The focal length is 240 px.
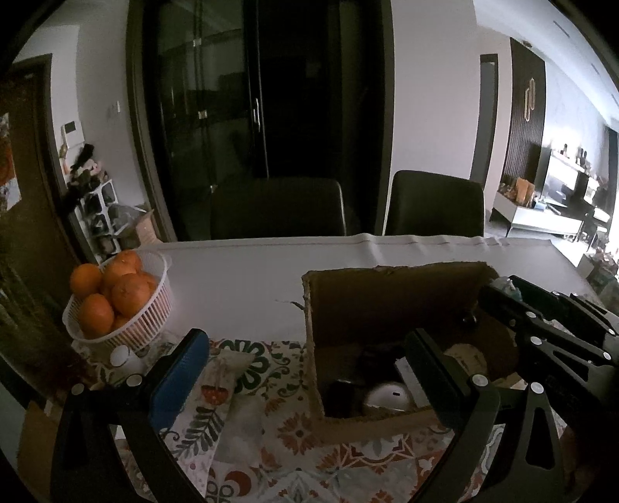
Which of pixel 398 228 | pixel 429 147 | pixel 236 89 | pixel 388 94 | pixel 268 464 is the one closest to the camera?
pixel 268 464

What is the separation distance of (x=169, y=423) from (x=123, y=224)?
169.9cm

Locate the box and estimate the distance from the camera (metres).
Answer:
(387, 302), 0.264 metres

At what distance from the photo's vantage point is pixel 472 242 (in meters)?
0.54

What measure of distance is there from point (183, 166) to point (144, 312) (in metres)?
1.37

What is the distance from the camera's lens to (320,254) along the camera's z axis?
0.52 m

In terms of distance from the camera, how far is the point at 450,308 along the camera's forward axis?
0.28 metres

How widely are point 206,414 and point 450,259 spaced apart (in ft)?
1.83

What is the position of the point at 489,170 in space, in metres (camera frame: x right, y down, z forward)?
(2.200, -1.116, 2.077)

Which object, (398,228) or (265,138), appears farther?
(265,138)

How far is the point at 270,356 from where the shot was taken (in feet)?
1.06

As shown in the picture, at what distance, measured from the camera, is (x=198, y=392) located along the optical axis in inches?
8.67

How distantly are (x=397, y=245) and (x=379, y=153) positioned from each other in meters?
0.91

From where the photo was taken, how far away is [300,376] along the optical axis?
0.982 ft

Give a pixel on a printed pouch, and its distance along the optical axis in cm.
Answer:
(224, 372), 25.9 cm

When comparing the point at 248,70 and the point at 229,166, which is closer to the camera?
the point at 248,70

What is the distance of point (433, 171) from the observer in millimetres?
1237

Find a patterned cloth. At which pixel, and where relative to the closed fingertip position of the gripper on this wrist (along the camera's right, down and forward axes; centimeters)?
[271,445], offset (-4.2, 18.3, 9.0)

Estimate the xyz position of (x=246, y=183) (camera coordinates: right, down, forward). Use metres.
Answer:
(-0.163, -0.214, 0.606)

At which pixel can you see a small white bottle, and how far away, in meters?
(124, 358), 0.231 meters

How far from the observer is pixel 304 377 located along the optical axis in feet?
0.98
